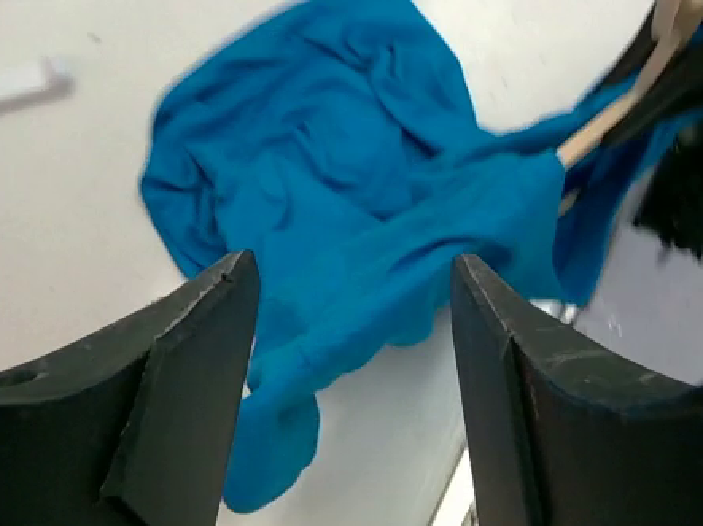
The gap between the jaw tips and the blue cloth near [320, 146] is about 16.0 inches.
